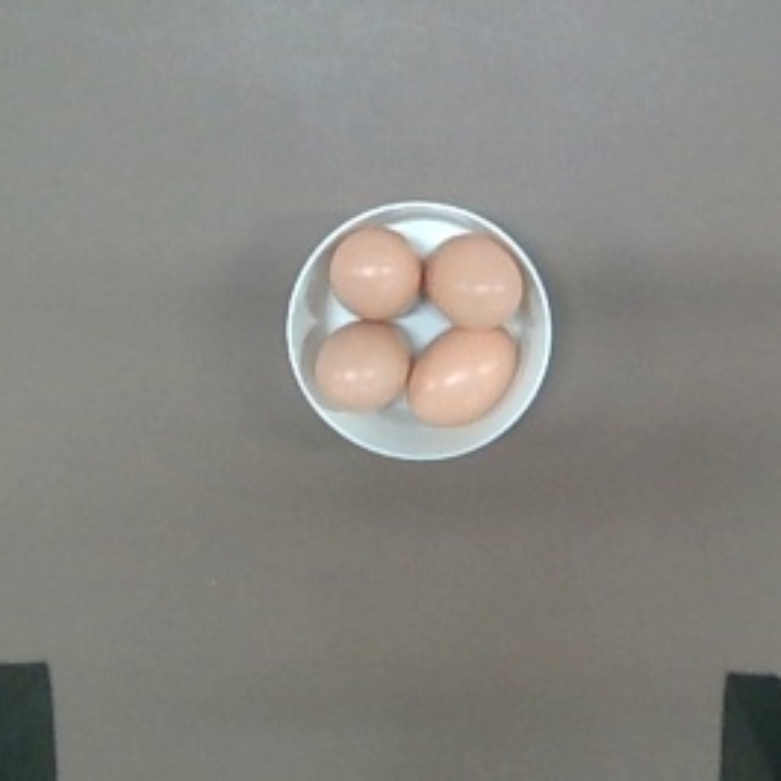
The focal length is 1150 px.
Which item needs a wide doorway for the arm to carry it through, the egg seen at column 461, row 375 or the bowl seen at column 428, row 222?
the bowl
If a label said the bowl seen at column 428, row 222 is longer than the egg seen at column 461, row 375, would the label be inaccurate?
no
